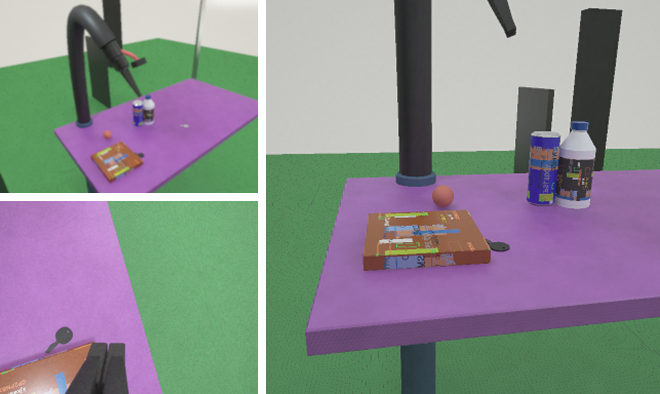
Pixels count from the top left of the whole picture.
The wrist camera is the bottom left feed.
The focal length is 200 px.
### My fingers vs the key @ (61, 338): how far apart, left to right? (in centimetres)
left by 10.7 cm

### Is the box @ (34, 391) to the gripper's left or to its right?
left

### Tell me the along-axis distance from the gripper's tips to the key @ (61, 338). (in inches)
9.1 in

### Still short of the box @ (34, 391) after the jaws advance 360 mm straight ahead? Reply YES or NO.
NO

